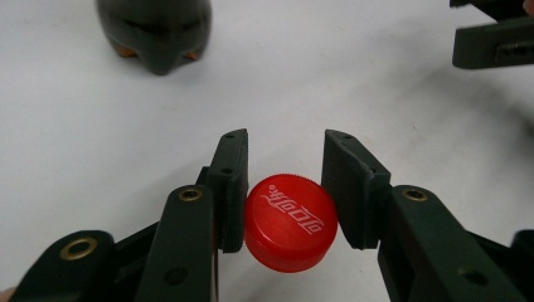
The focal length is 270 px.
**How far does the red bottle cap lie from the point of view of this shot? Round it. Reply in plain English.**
Roughly 9 cm.

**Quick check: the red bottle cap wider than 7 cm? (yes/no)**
No

